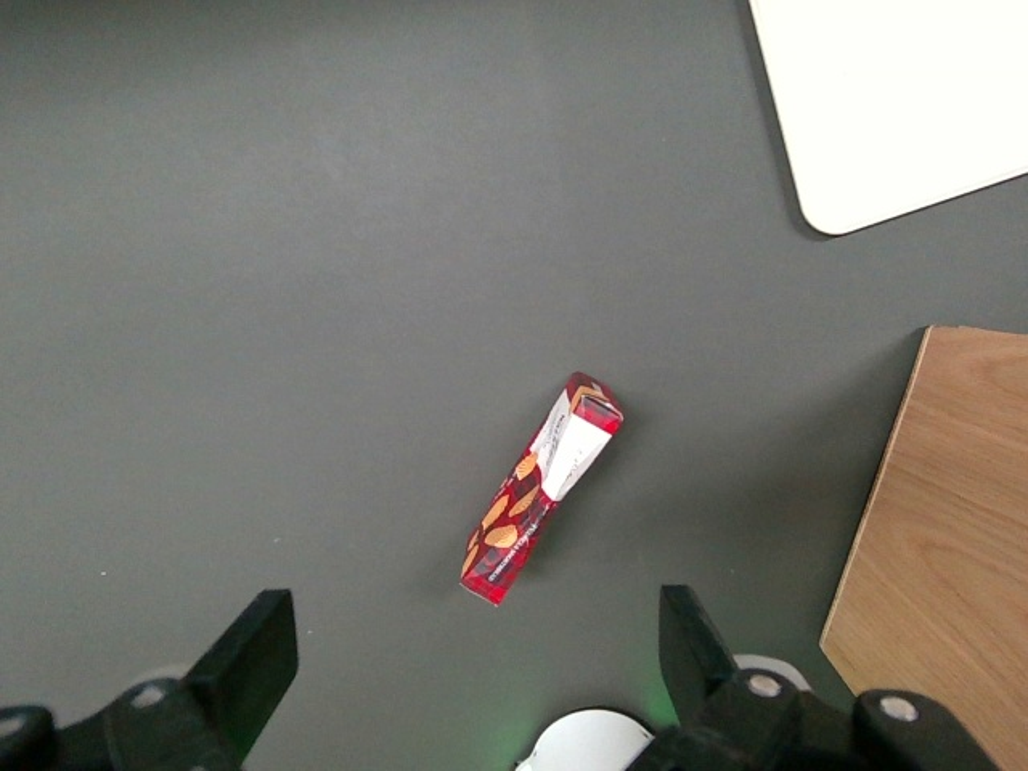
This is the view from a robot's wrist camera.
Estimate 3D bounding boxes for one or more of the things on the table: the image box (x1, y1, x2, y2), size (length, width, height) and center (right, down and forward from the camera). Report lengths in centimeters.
- red almond snack box: [461, 373, 623, 606], [21.3, 4.8, 11.1], [2.2, 8.7, 58.3] cm

